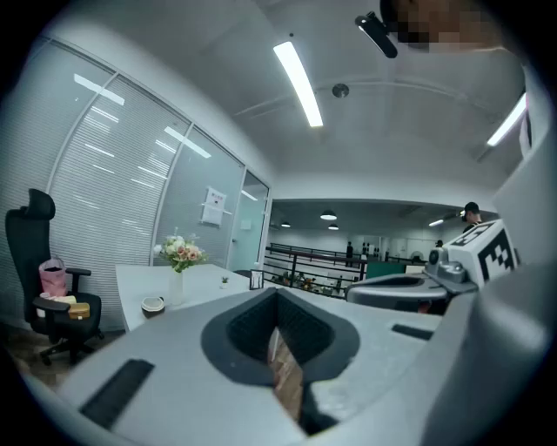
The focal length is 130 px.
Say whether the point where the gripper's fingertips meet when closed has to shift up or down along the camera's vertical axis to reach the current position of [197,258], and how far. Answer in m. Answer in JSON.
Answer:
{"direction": "down", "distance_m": 0.111}

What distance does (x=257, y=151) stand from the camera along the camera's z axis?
2.387 metres

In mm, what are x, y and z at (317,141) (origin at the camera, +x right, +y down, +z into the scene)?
(926, -1869, 2676)

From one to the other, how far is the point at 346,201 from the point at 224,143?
7.789 ft

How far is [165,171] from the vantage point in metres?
1.050

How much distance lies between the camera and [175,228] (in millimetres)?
1220

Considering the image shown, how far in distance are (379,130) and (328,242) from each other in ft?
14.569

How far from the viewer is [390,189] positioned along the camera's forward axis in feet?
6.285

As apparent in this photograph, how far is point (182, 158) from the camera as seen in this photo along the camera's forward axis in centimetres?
118.9

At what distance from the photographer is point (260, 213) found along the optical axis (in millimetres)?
2817

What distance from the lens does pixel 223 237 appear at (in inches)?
73.22

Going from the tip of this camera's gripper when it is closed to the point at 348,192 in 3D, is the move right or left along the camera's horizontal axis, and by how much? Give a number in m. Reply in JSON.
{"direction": "right", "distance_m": 1.351}

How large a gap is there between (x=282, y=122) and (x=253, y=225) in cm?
219.9

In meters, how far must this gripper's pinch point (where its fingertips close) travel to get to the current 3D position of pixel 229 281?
1.061

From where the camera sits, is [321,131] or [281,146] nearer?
[321,131]

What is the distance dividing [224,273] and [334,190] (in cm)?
235.7

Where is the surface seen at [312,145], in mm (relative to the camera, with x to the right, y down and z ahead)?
(840, -1842, 2836)

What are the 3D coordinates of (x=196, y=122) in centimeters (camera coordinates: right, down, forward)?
(-97.5, -121.3, 120.9)

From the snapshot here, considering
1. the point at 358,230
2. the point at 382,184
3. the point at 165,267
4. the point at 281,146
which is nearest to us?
the point at 165,267

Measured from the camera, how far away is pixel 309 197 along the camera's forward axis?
262.3cm

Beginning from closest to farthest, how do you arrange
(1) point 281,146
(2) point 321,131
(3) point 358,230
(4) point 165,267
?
(4) point 165,267
(2) point 321,131
(1) point 281,146
(3) point 358,230

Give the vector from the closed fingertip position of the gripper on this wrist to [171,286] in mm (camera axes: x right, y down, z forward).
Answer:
(-500, 245, 373)

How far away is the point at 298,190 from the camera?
2.796 m

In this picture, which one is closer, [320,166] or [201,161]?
[201,161]

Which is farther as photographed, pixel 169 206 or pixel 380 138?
pixel 380 138

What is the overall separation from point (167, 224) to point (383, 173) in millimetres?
3415

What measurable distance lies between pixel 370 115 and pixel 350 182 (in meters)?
1.333
